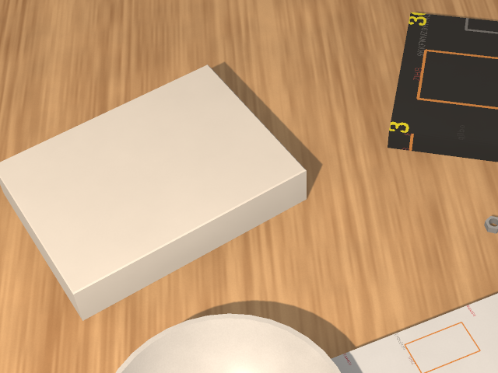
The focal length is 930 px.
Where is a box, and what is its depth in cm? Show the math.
Pixel: (149, 188)
Edges: (36, 244), (261, 122)
Size in pixels = sqrt((261 - 36)^2 + (244 - 122)^2) = 256 px
Real size: about 16.7 cm
Depth = focal length * real size / size in pixels = 930 * 16.7 / 256 = 60.7 cm
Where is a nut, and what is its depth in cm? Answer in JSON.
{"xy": [489, 227], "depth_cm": 58.8}
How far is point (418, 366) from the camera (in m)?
0.520
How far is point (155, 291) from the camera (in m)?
0.576
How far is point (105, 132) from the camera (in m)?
0.624
